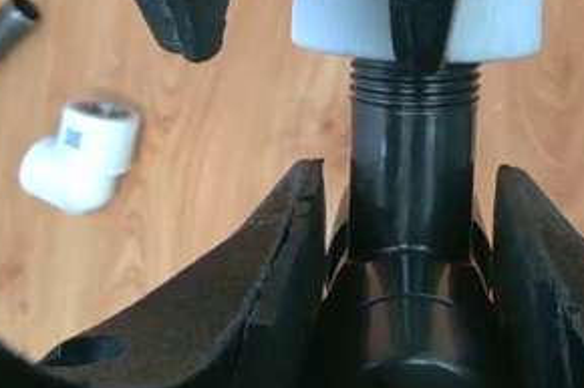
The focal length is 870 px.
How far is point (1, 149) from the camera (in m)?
0.49
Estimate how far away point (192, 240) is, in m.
0.45
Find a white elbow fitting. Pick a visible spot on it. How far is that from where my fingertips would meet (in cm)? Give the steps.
Where the fingertips would meet: pixel (412, 180), depth ~ 14.9 cm
White elbow fitting: pixel (75, 161), depth ~ 42.8 cm
Ahead = object depth - fingertip depth = 42.8 - 14.9 = 27.9 cm
Right of the fingertips ~ -16.9 cm
Down from the fingertips ~ 2.4 cm
Straight-line distance = sqrt(ahead**2 + right**2 + down**2) = sqrt(27.9**2 + (-16.9)**2 + 2.4**2) = 32.7 cm
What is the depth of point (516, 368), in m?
0.11
